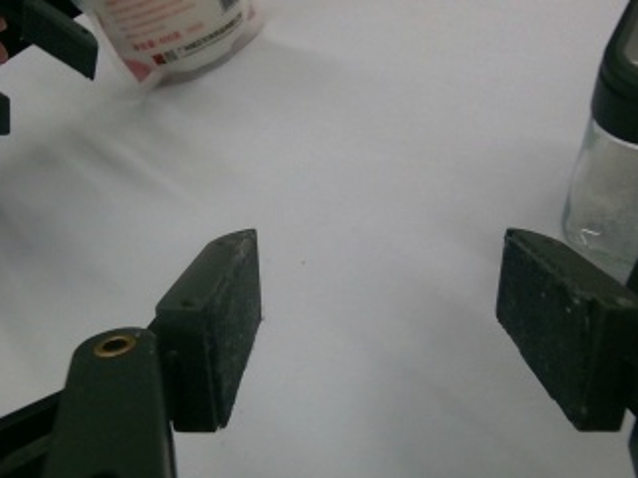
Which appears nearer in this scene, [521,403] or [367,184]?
[521,403]

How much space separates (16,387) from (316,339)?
0.507ft

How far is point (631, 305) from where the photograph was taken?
0.065 m

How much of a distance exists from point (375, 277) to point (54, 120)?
0.319 meters

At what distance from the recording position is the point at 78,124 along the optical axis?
0.355 meters

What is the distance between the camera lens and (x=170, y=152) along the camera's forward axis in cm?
30.2

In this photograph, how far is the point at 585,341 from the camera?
6.9cm

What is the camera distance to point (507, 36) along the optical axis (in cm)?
27.6

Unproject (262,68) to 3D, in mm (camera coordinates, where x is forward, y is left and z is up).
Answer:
(334, 43, 130)

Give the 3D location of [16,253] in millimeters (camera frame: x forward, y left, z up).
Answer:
(284, 190, -9)

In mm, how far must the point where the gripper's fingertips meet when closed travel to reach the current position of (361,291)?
88

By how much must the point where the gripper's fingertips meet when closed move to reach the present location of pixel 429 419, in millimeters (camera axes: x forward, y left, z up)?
(46, -25, -60)

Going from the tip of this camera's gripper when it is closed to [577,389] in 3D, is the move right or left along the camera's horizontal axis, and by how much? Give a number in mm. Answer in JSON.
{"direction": "right", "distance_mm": 28}

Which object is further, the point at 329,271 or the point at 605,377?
the point at 329,271

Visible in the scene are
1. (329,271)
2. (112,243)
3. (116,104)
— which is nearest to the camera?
(329,271)

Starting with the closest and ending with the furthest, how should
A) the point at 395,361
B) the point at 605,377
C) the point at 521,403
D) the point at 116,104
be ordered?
the point at 605,377
the point at 521,403
the point at 395,361
the point at 116,104

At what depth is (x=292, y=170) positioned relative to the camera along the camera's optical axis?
0.846ft

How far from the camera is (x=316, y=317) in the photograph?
0.645 ft

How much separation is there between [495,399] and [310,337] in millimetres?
79

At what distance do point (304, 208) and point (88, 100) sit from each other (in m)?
0.250

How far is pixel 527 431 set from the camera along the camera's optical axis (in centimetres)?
14.6

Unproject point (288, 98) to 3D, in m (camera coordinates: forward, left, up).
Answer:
(0.302, 0.021, 0.098)

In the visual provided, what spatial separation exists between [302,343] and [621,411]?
136 mm

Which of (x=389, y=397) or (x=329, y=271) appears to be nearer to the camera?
(x=389, y=397)

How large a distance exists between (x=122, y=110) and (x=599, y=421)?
370mm

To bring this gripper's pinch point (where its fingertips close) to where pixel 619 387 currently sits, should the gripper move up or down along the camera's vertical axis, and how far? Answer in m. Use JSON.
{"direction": "down", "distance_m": 0.018}

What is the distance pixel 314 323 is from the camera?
7.68 inches
